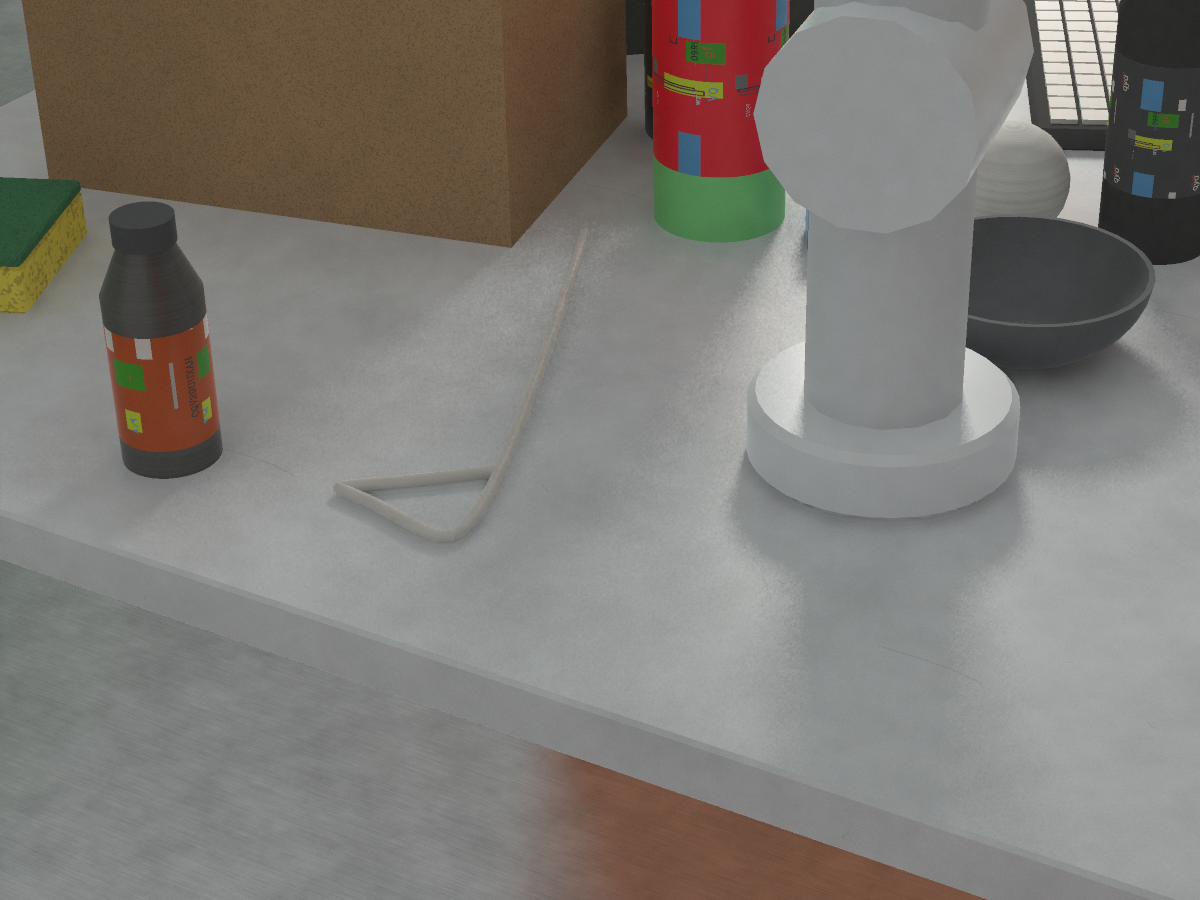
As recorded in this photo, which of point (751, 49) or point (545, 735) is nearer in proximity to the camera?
point (545, 735)

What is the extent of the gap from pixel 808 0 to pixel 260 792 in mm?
1029

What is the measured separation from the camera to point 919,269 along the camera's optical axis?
1.05m

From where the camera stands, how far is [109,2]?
1353mm

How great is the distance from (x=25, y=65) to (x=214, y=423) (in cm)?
293.7

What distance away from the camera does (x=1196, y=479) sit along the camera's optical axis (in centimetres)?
111.3

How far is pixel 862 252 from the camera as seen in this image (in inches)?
41.25

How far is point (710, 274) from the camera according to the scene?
1.31 m

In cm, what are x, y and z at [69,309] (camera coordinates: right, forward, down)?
(-28.8, 128.8, -7.6)

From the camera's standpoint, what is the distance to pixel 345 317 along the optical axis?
1273 millimetres

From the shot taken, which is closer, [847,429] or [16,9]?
[847,429]

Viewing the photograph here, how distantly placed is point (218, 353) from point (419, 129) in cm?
18.2

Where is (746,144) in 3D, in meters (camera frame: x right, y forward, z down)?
(0.081, 1.314, -0.169)

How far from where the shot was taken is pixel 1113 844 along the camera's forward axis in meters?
0.89

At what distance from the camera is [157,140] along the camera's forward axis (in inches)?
54.69

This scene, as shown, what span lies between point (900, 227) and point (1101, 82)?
0.53 metres

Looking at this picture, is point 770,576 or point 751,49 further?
point 751,49
